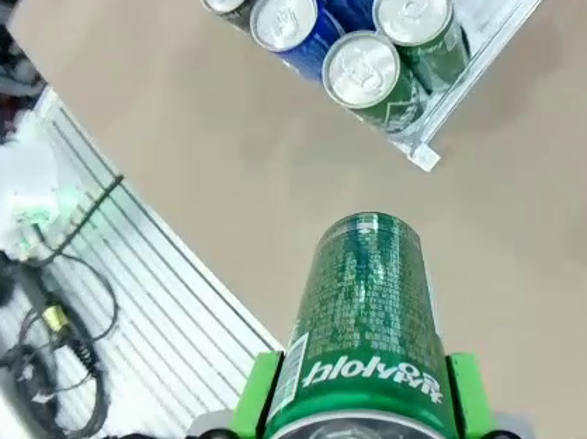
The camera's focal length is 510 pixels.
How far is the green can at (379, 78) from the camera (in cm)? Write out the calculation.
Actual size ≈ 4.6 cm
Edge pixels: (349, 108), (400, 58)
Size in the image = √((400 - 349)² + (108 - 58)²) = 71 px
Depth = focal length × actual size / size in the image = 510 × 4.6 / 71 = 33.0 cm
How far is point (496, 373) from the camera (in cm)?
43.5
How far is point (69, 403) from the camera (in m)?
0.78
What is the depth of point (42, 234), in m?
0.74
